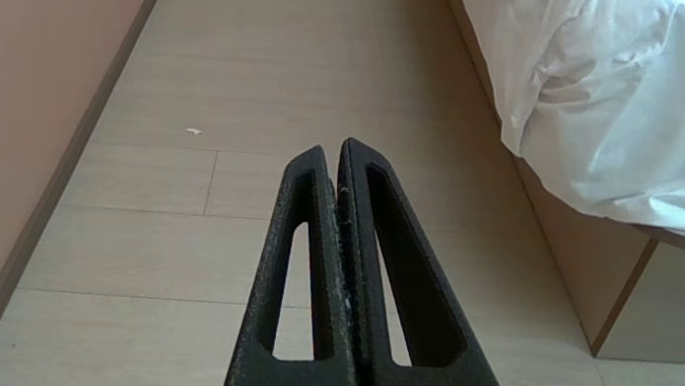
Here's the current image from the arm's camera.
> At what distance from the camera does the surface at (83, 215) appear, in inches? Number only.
42.3
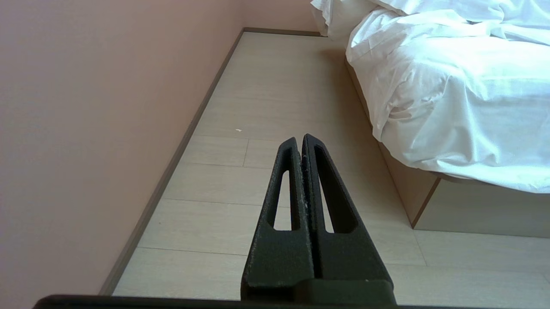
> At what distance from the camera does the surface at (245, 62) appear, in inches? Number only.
78.5
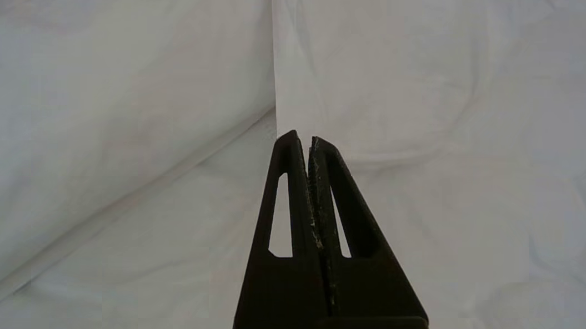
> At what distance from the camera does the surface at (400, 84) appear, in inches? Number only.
13.6
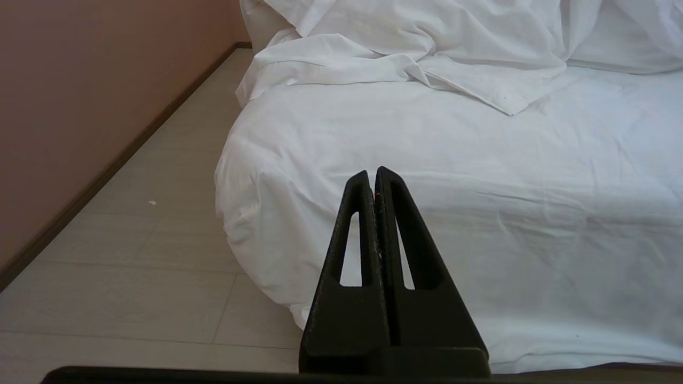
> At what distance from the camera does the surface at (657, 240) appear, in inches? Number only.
14.6
